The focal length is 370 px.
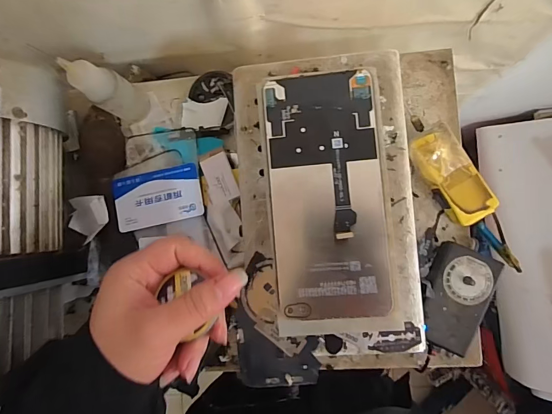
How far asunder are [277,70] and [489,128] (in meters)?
0.70

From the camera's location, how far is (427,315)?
0.32 meters

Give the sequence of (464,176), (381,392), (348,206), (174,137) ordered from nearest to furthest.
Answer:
(348,206), (464,176), (174,137), (381,392)

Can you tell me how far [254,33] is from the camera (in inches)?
16.31

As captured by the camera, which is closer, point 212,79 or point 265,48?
point 212,79

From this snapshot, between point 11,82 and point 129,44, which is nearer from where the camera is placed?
point 11,82

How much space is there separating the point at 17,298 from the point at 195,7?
0.30 meters

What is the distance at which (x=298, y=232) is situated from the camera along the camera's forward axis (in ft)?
0.78

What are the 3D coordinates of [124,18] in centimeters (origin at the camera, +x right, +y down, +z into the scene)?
(-16.0, -19.9, 39.0)

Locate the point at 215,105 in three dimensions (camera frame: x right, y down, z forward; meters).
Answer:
(-0.062, -0.104, 0.377)

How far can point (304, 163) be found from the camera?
241 millimetres

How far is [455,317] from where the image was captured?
1.050 feet

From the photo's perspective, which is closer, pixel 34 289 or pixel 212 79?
pixel 34 289

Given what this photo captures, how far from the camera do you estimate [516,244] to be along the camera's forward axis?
805mm

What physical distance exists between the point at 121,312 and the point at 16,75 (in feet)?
0.68

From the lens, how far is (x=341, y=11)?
39.1cm

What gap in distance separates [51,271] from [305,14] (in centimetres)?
36.0

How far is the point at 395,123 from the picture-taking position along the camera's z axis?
290 mm

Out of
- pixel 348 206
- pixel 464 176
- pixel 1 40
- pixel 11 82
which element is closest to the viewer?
pixel 348 206

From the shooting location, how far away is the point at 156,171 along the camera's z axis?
0.36 m

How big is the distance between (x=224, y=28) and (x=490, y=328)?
994 mm

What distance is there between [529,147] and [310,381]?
2.428 feet

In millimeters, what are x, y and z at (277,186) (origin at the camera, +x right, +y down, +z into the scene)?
(1, -13, 243)
